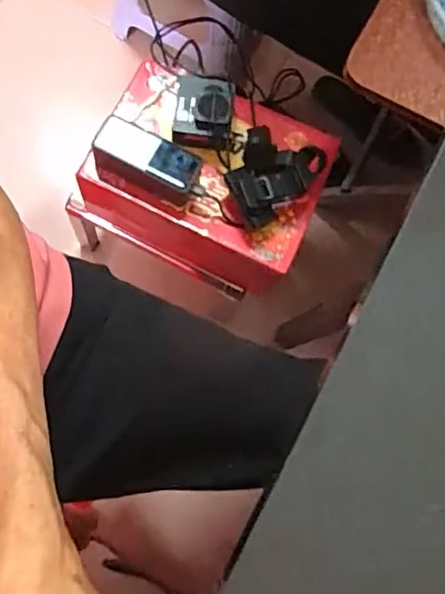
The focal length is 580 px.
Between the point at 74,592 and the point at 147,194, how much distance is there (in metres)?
0.534

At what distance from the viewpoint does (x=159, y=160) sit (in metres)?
0.676

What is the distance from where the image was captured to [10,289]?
28.7 centimetres

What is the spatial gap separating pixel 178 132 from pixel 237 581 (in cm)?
52.4

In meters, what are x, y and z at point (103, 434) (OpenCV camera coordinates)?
(-0.087, 0.091, 0.437)

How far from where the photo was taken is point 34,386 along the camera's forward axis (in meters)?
0.272

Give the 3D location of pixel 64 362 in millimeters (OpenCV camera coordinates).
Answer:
(-113, 43, 421)

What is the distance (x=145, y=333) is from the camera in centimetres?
50.0

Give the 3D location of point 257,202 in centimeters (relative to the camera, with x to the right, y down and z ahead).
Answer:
(3.8, -11.1, 66.0)

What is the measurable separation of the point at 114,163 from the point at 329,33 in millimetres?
369

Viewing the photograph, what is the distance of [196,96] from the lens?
0.692m

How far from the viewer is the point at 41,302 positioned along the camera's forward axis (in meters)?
0.413

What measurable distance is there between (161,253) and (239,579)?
1.987 feet

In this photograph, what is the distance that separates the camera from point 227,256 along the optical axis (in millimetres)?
832

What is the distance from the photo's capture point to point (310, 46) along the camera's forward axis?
803 mm

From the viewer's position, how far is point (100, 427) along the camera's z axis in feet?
1.432
